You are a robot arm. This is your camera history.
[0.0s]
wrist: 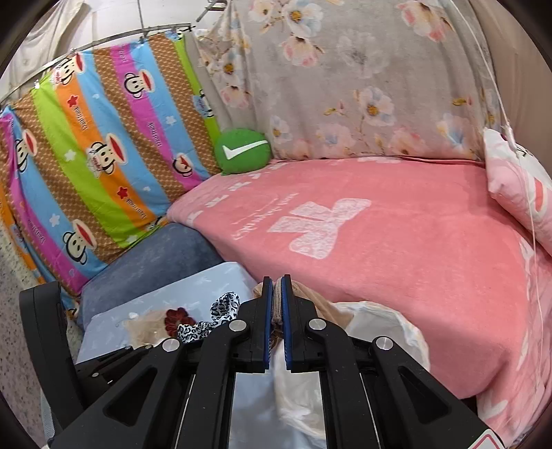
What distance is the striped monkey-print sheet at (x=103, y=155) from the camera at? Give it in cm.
73.7
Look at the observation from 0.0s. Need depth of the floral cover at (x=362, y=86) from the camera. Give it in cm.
65.8
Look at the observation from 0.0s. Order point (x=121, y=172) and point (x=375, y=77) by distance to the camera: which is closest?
point (x=375, y=77)
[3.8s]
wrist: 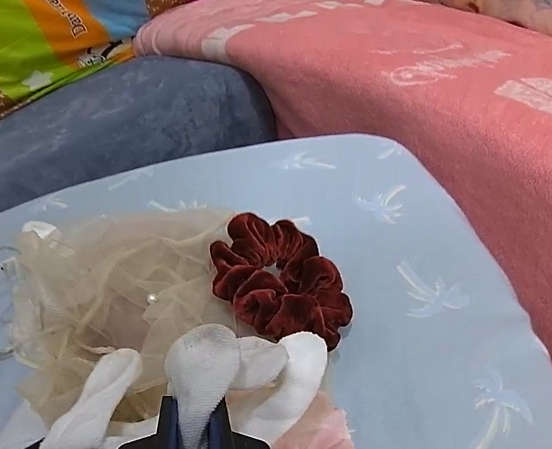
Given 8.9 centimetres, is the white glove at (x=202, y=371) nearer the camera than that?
no
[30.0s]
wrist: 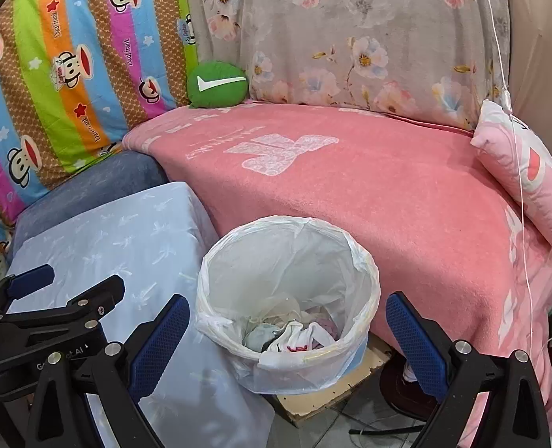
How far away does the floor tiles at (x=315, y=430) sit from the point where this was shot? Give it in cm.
65.4
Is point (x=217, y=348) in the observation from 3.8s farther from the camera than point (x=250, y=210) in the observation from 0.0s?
no
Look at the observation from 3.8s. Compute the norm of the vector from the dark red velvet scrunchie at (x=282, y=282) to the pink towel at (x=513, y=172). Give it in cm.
25.5
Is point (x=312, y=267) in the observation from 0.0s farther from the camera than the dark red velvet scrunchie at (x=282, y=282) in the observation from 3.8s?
yes
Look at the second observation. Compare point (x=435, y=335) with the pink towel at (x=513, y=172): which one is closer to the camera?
point (x=435, y=335)
